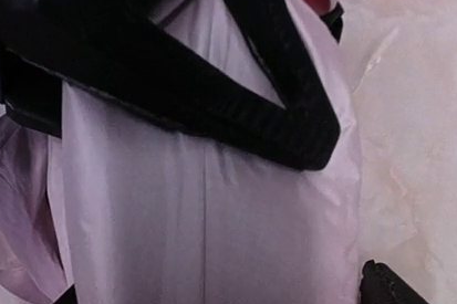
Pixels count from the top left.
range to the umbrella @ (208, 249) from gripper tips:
2.6 cm
